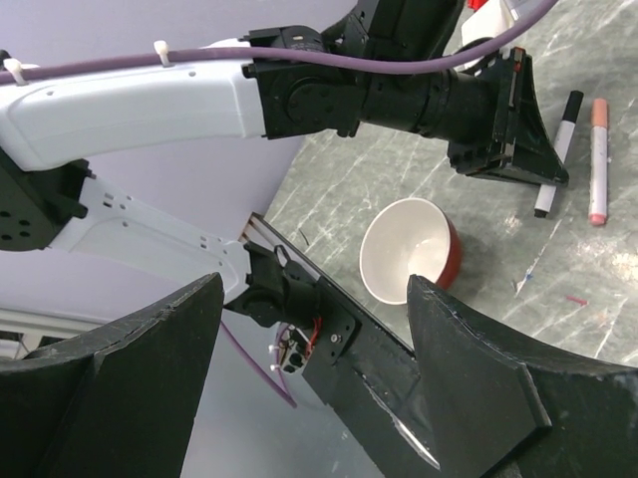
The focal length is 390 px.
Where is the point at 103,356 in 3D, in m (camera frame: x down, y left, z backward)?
(0.023, 0.043, -0.075)

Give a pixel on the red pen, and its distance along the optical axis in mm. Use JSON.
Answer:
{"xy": [597, 159], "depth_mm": 347}

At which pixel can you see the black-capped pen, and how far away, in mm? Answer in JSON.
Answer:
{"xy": [565, 132], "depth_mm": 361}

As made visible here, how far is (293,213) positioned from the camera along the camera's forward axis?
0.702 metres

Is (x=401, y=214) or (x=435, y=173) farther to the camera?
(x=435, y=173)

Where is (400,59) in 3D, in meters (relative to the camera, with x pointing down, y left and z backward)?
(-0.128, -0.053, -0.281)

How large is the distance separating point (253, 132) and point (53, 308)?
593 millimetres

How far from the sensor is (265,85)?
0.269 metres

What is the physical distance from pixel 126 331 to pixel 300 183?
63.6cm

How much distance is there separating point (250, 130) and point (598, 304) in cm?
31.3

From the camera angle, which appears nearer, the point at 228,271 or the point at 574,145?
the point at 574,145

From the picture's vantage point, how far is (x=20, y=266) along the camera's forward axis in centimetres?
62.0

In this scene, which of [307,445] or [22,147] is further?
[307,445]

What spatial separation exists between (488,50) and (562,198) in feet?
0.620

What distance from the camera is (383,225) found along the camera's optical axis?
1.487 ft

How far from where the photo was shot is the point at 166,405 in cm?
10.0

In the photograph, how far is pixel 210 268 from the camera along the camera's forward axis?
42.7cm

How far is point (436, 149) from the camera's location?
1.648ft

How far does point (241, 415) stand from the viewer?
2.044ft
